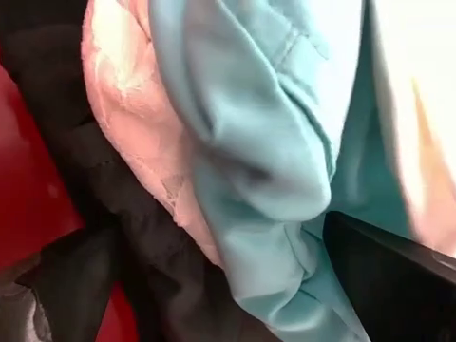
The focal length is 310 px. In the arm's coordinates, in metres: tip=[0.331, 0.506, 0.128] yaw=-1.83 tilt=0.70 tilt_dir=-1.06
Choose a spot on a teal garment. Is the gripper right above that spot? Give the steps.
Teal garment: at (289, 256)
Where the gripper would land: (224, 228)
Error right in the image: about 0.003 m
Error up in the image: about -0.007 m
Image right, in the arm's axes = (cos(yaw), sin(yaw)) = (cos(-1.83), sin(-1.83)) = (-0.256, -0.967)
Image up, in the arm's axes = (-sin(yaw), cos(yaw)) = (0.967, -0.256)
Move = error right * image right + error up * image up = 0.003 * (-0.256, -0.967) + (-0.007) * (0.967, -0.256) = (-0.008, -0.001) m
Target = tip + move = (0.331, 0.506) + (-0.008, -0.001) = (0.323, 0.505) m
Length of the move = sqrt((-0.008)^2 + (-0.001)^2) = 0.008 m
Lined up (within 0.02 m)? 0.008 < 0.02, so yes
